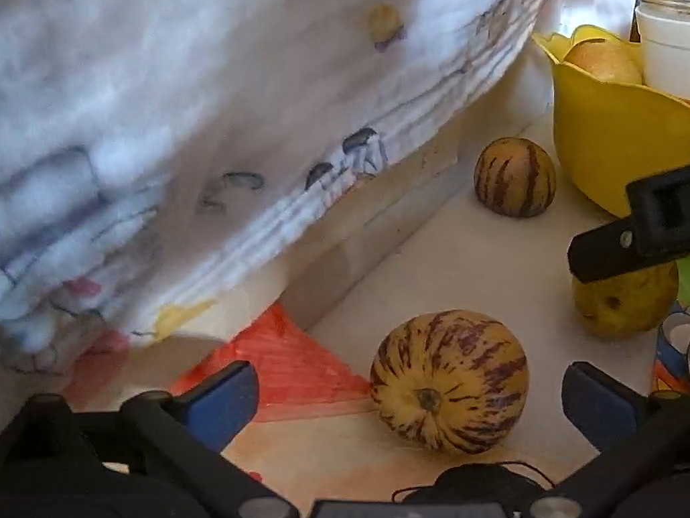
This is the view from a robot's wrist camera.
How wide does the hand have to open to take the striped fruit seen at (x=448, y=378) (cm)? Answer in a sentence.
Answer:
It measures about 5.1 cm.
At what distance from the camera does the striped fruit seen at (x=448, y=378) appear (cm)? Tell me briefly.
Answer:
Somewhere near 14.5 cm.
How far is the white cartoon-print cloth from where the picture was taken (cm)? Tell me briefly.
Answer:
Somewhere near 5.6 cm.
